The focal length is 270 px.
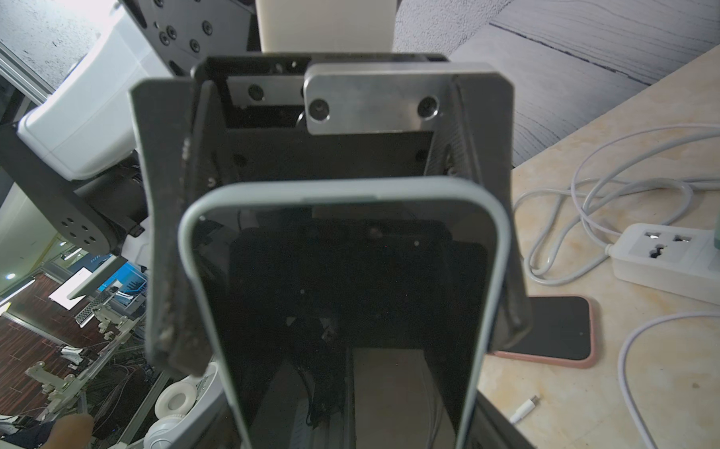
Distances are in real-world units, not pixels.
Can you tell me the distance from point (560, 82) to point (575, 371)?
0.465 m

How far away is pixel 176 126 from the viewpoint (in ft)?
0.227

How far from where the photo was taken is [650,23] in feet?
1.466

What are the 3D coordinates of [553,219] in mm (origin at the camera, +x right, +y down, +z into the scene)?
(266, -5, 375)

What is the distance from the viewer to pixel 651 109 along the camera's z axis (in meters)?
0.403

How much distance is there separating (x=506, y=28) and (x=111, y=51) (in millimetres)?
549

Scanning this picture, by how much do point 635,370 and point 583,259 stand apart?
0.122 metres

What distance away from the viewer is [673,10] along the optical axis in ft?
1.432

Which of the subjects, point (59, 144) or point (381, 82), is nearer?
point (381, 82)

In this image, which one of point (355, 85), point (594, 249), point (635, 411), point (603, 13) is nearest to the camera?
point (355, 85)

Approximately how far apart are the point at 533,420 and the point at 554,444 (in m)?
0.021

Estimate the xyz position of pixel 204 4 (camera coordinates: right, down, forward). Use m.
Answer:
(-0.081, -0.106, 0.141)

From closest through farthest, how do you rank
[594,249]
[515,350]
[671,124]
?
[515,350]
[594,249]
[671,124]

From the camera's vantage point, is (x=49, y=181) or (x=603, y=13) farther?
(x=603, y=13)

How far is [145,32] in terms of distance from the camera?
15.3 centimetres

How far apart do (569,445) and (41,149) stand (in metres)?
0.491

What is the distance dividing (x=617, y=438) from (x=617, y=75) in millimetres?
534

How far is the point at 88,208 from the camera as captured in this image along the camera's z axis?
0.238m

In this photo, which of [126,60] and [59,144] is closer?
[126,60]

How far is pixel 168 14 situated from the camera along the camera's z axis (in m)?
0.146

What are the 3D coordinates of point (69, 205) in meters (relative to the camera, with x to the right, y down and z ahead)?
(-0.254, -0.015, 0.228)

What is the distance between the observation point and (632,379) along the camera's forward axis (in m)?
0.223

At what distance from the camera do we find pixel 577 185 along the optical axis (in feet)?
1.280
